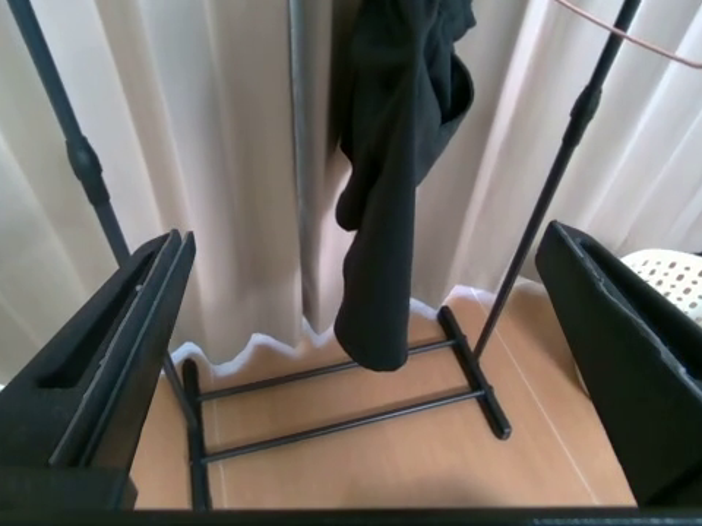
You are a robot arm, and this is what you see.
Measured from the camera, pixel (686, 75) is 3.5 feet away.
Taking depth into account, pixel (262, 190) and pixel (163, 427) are 2.3 feet apart.
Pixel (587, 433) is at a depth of 4.1 feet.
